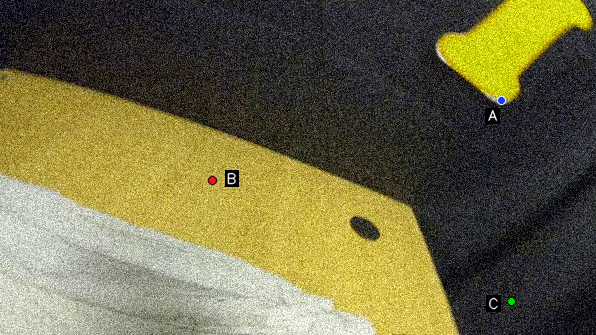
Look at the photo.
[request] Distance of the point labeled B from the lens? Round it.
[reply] Around 40 cm
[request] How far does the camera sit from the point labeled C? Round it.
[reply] Around 44 cm
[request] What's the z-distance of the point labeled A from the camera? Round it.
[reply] Around 39 cm
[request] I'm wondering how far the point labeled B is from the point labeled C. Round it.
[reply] Around 64 cm
